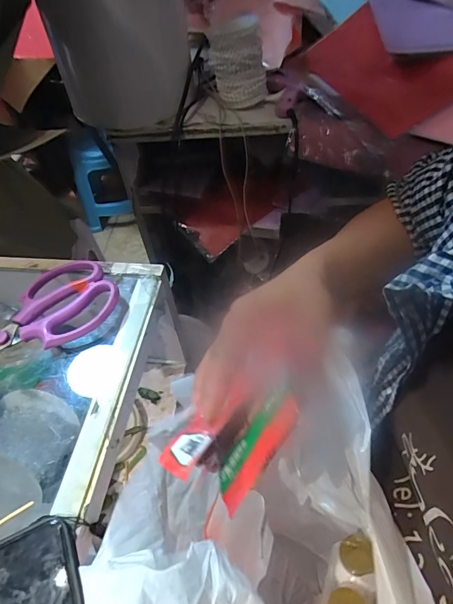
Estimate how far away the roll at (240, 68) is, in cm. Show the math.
Endpoints: (232, 20), (245, 109)
True size ≈ 15.8 cm
Apparent size = √((245 − 232)² + (109 − 20)²) = 90 px
Focal length ≈ 390 px
Distance from the camera = focal length × true size / apparent size = 390 × 15.8 / 90 = 68.5 cm
